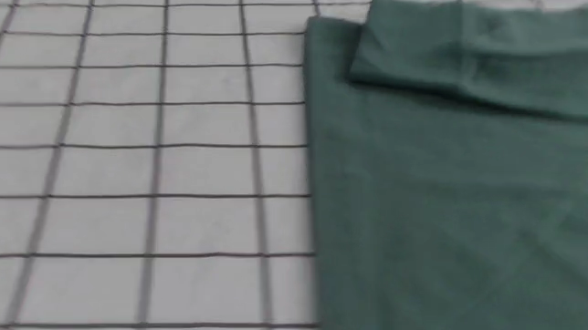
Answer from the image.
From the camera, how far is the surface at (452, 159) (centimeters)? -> It's 41.5 centimeters away.
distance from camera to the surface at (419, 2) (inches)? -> 20.4 inches from the camera.
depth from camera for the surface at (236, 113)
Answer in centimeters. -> Approximately 43.1 centimeters.
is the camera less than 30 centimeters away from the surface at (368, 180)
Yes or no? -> No
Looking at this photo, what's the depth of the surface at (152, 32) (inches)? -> It's about 19.4 inches away.
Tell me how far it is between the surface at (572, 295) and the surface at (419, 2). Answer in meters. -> roughly 0.234 meters
